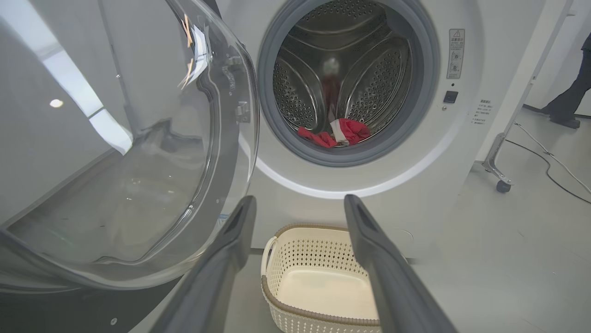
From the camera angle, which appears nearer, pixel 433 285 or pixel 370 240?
pixel 370 240

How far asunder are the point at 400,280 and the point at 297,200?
44.0cm

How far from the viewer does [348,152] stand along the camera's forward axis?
1.524 ft

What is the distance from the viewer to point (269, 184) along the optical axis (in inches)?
18.93

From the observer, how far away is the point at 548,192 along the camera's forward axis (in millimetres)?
960

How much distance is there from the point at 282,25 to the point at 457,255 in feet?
2.412

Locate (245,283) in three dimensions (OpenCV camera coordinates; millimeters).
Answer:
(-116, 278, 524)

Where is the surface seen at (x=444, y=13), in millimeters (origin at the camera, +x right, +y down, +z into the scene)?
(224, -226, 329)

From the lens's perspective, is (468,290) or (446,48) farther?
(468,290)

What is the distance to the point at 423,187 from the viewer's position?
0.467m

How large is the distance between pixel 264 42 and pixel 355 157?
268mm

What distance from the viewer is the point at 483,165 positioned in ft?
3.412

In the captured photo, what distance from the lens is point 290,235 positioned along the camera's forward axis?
1.689 ft

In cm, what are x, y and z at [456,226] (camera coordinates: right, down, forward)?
(53.1, 20.8, 74.1)

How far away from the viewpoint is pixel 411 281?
2.40 inches

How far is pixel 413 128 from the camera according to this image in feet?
1.383

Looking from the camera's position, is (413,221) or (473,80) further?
(413,221)

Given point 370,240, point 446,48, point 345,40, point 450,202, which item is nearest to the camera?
point 370,240

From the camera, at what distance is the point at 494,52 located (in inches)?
13.28

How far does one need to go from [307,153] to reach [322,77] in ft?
1.185

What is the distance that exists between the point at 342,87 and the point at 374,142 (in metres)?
0.309

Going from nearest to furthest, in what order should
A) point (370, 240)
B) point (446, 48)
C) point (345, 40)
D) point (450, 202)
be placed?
point (370, 240) → point (446, 48) → point (450, 202) → point (345, 40)

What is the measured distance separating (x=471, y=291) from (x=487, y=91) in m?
0.478
